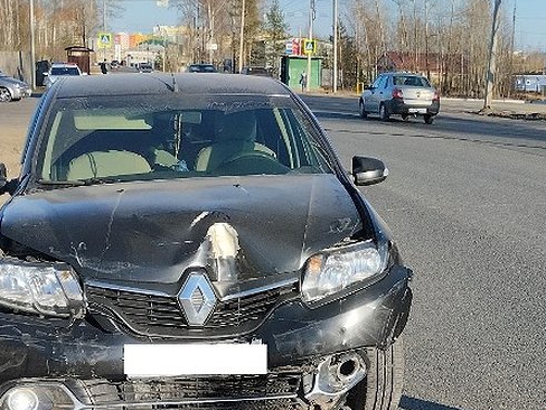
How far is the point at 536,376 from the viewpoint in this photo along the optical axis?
494 centimetres

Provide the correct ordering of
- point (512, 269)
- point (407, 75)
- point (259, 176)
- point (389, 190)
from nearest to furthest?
point (259, 176) < point (512, 269) < point (389, 190) < point (407, 75)

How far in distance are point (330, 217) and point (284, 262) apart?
40 cm

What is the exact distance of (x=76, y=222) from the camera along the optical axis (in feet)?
12.6

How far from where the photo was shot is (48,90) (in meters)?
5.56

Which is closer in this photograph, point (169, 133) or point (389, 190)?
point (169, 133)

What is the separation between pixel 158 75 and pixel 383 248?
252 centimetres

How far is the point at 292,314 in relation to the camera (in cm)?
357

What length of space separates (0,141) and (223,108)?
16.8 m

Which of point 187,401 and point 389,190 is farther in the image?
point 389,190

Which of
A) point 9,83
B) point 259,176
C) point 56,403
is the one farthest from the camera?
point 9,83

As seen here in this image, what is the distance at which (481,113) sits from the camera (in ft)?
132

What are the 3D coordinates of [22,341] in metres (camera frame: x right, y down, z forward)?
(-0.94, 0.51, 3.49)

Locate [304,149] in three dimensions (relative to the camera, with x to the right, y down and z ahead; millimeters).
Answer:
(181, -314, 5157)

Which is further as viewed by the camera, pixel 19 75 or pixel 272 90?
pixel 19 75

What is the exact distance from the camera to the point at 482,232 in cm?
955

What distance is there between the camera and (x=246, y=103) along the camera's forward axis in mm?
5317

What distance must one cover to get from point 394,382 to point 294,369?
0.65 m

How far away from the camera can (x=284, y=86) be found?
5.67 metres

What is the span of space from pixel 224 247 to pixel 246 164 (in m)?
1.36

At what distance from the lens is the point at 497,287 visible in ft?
23.2

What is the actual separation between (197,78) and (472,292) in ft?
9.05

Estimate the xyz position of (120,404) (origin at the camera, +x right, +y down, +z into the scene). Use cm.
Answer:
(-59, 77, 354)
